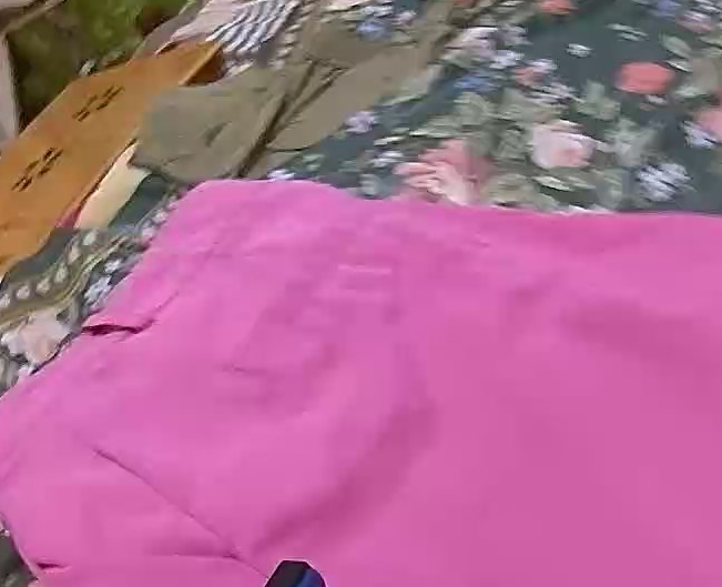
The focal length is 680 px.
**Question:** Say which is more distant from the camera: the spot at pixel (509, 347) or the spot at pixel (680, 493).
**Answer:** Depth comparison of the spot at pixel (509, 347) and the spot at pixel (680, 493): the farther is the spot at pixel (509, 347).

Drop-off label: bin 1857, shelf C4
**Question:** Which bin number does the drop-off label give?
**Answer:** Bin 1857

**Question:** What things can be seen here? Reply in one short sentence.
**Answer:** There is a large pink cloth item, some olive-brown cloth, a striped cloth, a flat orange-brown item with dark markings, and a dark floral cover.

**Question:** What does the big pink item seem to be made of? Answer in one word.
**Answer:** Fabric

**Question:** Are the camera and the flowered bedspread at (663, 33) separated by more than 90 centimeters? True or false?
**Answer:** false

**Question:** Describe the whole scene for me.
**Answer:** A large bright pink piece of cloth lies spread out over a dark cover printed with flowers and leaves. Behind it are some crumpled olive-brown cloth, a striped cloth and a flat orange-brown item with dark markings. The tip of something dark shows at the bottom edge.

**Question:** Estimate depth: the spot at pixel (621, 354). (in centimetres)
**Answer:** The spot at pixel (621, 354) is at a depth of 21.3 centimeters.

**Question:** Which one's nearer, the spot at pixel (306, 18) or the spot at pixel (485, 100)?
**Answer:** Between the spot at pixel (306, 18) and the spot at pixel (485, 100), the lens is nearest to the spot at pixel (485, 100).

